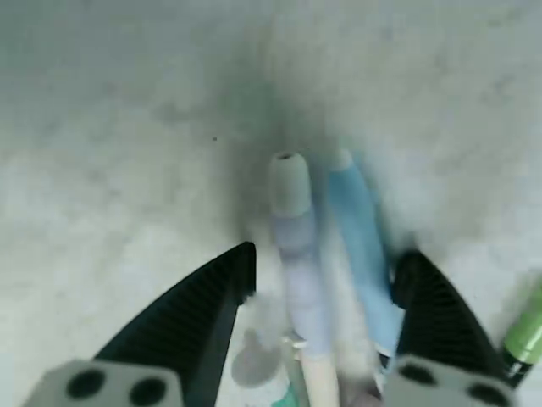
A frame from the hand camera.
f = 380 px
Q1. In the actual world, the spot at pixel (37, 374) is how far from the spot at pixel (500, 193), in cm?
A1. Approximately 21.8 cm.

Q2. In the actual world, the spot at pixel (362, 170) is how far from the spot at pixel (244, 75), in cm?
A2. Approximately 4.9 cm.

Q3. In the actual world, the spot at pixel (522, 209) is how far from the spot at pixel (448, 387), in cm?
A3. Approximately 8.0 cm.

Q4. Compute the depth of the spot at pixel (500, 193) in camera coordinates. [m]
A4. Roughly 0.127 m from the viewpoint.

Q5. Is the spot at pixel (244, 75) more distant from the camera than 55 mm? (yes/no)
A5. yes

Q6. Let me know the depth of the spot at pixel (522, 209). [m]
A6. I'd say 0.129 m.

